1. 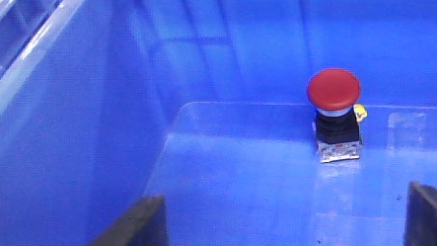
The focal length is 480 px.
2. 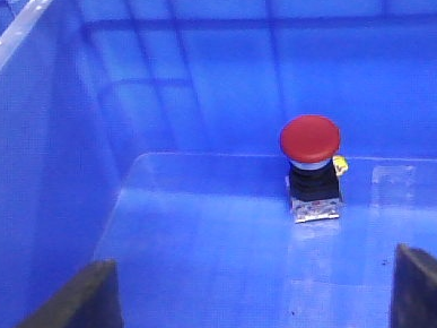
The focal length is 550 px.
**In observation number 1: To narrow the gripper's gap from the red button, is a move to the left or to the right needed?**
right

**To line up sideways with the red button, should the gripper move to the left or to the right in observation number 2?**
right

